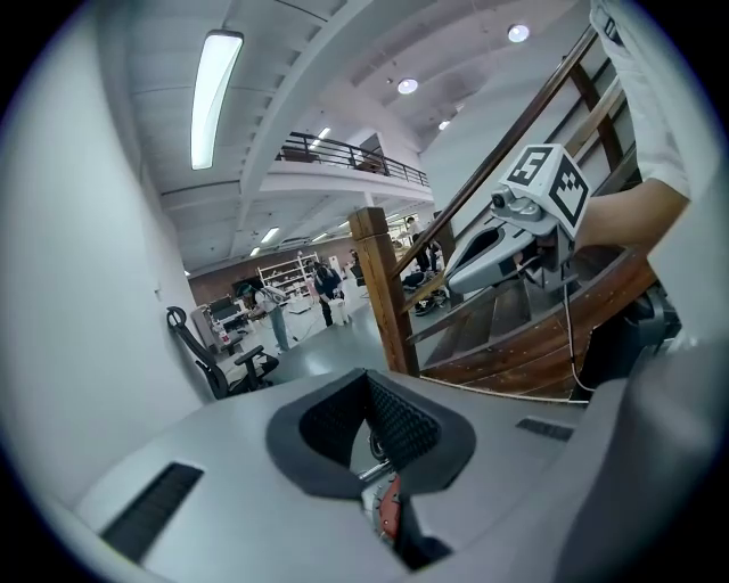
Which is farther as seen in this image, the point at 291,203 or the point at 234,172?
the point at 291,203

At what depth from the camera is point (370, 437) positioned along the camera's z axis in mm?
854

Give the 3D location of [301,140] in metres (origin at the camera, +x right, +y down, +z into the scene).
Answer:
(-1.305, -3.053, 2.778)

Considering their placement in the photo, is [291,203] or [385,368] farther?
[291,203]

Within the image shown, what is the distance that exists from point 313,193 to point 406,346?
10.063 feet

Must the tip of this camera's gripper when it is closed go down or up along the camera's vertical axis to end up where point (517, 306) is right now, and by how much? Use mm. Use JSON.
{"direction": "down", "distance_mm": 73}

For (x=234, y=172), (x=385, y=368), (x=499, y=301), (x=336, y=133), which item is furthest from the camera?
(x=336, y=133)

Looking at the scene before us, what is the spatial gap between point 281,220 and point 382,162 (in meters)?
3.48

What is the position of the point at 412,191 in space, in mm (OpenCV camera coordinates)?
(1608, -3217, 5178)

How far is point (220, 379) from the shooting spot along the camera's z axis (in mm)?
938

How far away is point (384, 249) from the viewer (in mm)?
919

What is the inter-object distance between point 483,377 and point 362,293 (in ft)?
14.23

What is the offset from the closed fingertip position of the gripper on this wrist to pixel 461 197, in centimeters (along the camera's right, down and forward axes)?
(37.3, -40.9, 46.5)

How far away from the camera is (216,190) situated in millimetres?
1739

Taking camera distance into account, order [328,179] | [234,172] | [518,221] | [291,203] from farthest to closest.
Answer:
[291,203], [328,179], [234,172], [518,221]

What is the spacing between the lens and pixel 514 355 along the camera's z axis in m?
0.69

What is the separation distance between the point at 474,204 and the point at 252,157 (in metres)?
2.53

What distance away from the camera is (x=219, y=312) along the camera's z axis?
3874mm

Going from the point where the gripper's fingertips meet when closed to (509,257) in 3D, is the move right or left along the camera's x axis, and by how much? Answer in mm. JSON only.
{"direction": "right", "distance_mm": 137}

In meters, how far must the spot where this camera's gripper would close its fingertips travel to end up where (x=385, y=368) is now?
1.62

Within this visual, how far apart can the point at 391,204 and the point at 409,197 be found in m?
0.63

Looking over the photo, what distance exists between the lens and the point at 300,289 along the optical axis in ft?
19.23

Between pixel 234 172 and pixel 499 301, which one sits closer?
pixel 499 301

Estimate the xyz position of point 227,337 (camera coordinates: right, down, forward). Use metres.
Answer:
(-1.348, 0.487, 1.390)

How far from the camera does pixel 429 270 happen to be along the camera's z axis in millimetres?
4248

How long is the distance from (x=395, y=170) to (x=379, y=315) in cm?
599.7

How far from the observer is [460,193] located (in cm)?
57.2
